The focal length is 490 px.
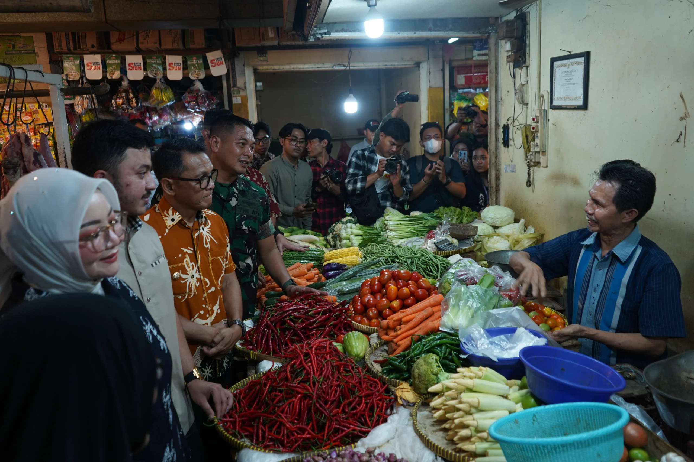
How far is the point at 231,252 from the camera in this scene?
3420 mm

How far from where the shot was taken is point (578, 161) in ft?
14.8

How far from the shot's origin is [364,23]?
17.2 ft

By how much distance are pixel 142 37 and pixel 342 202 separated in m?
4.19

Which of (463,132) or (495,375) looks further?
(463,132)

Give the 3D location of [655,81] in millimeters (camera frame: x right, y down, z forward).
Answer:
(2173, -1054, 3439)

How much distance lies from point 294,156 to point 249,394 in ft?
14.0

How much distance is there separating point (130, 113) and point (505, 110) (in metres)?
5.90

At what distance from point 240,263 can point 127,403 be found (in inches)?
93.8

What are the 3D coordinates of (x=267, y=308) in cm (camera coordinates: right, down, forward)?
(-59, 57, 360)

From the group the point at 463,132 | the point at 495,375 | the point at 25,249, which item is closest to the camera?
the point at 25,249

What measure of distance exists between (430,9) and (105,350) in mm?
5366

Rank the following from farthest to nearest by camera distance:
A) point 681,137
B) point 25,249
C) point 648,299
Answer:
1. point 681,137
2. point 648,299
3. point 25,249

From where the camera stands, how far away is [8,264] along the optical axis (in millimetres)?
1252

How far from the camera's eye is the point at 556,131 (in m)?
4.86

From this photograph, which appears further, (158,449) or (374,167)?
(374,167)

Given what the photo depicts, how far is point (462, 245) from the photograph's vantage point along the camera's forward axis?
17.3 ft

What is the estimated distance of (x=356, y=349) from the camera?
2.97 m

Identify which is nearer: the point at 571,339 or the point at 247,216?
the point at 571,339

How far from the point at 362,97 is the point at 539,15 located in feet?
26.5

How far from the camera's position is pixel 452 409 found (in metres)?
2.09

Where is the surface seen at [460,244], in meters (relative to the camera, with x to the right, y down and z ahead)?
(1.24, 0.15, 5.31)

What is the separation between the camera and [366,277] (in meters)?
4.40
